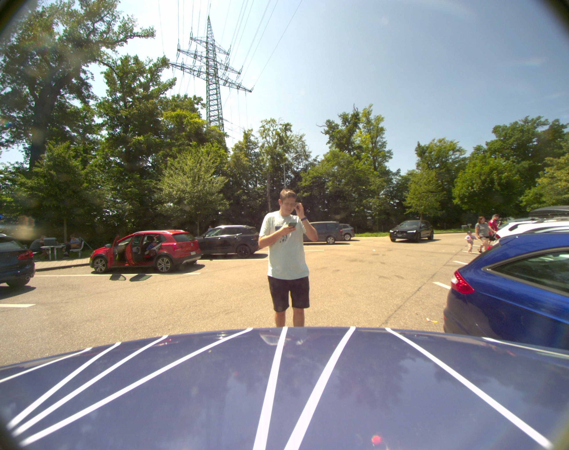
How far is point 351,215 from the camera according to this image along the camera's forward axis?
2865cm

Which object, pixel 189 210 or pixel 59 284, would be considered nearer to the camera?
pixel 59 284

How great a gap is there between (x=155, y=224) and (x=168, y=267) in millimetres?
16993

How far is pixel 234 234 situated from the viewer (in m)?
9.73

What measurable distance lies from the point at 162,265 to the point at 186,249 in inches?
37.2

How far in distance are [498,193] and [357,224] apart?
1621cm

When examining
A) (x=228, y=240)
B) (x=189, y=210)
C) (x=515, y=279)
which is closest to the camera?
(x=515, y=279)

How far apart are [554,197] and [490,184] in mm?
10304

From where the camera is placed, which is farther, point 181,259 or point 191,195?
point 191,195

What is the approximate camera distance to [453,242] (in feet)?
47.5

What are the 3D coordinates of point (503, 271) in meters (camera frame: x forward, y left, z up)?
(1.55, -1.69, -0.34)

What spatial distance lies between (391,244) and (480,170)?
21.2m

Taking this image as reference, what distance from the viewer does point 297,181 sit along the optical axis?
29.8 meters

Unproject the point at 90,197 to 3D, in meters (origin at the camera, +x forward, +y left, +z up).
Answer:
(12.76, 12.45, 1.88)

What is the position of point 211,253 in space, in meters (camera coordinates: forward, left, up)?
(9.52, 3.54, -1.25)

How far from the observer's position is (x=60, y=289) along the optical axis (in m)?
5.85

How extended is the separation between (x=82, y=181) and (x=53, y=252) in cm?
473

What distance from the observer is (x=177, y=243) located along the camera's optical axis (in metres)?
7.19

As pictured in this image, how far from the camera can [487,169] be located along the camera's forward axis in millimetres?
24265

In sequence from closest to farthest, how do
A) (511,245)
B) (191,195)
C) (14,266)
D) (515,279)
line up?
(515,279) < (511,245) < (14,266) < (191,195)

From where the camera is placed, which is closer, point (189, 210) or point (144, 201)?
point (189, 210)

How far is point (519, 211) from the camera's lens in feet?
156

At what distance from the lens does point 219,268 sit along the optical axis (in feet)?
26.7
